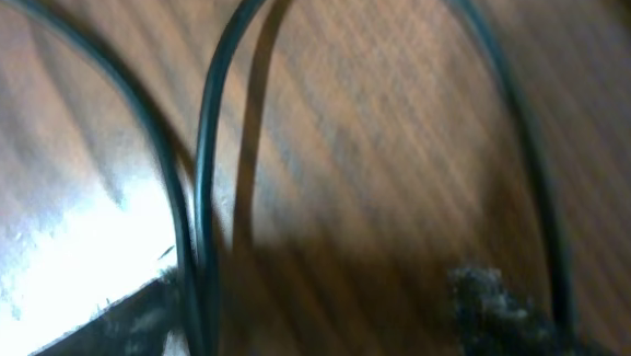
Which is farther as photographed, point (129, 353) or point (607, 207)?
point (607, 207)

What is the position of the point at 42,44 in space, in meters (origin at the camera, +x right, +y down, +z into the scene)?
(-0.076, -0.037, 0.096)

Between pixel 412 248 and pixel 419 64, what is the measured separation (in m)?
0.05

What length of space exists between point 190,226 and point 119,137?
0.03 metres

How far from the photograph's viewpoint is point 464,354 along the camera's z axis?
0.09 meters

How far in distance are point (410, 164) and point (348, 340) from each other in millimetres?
52

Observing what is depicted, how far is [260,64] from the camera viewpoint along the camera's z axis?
9.7 cm

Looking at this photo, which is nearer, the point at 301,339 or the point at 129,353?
the point at 129,353

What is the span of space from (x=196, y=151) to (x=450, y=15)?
7.8cm

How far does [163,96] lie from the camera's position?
0.10 meters

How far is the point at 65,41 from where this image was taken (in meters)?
0.10

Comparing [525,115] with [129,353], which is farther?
[525,115]

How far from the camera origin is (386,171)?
98mm

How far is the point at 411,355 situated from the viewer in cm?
9.9

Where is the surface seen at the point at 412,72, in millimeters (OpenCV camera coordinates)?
(26, -28, 97)

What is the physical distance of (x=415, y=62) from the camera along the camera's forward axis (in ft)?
0.32

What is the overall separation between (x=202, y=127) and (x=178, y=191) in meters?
0.02

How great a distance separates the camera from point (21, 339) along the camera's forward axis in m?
0.10

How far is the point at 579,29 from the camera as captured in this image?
0.10 m

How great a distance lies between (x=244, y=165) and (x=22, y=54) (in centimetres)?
7.0

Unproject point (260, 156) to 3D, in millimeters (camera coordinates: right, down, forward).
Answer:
(-15, -6, 97)
